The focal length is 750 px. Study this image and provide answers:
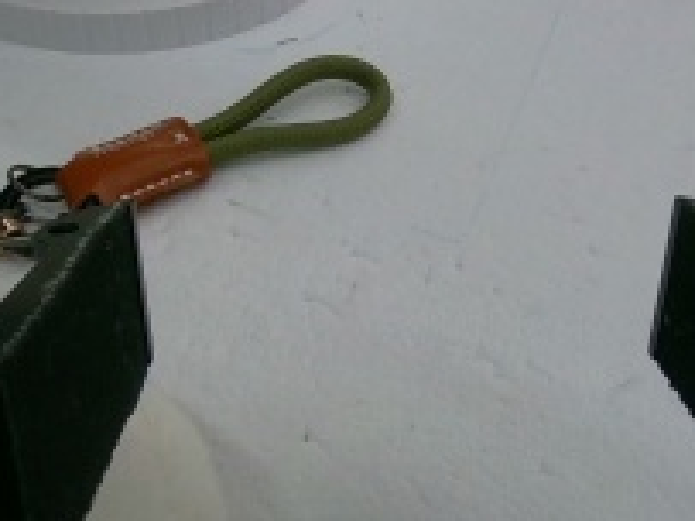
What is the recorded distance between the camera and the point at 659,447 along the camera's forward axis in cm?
16.7

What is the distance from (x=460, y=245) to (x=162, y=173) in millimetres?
83

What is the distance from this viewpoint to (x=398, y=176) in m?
0.219

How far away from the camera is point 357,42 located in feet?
0.855

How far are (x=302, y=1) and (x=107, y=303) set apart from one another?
206mm

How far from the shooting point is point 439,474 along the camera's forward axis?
0.160 m

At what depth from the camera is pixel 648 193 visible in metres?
0.219

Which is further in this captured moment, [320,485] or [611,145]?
[611,145]

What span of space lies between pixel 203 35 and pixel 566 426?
17.4 centimetres

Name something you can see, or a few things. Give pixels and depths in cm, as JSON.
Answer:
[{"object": "keychain", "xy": [217, 135], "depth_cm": 22.2}]

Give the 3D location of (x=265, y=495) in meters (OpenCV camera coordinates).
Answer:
(-0.017, 0.050, 0.156)

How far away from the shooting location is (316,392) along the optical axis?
0.564ft

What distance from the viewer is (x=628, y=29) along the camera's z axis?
0.273 meters

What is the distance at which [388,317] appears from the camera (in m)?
0.187

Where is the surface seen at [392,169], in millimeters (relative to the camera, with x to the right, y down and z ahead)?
(13, -27, 221)

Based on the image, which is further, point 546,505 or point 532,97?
point 532,97

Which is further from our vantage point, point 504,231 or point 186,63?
point 186,63

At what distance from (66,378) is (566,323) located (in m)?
0.135
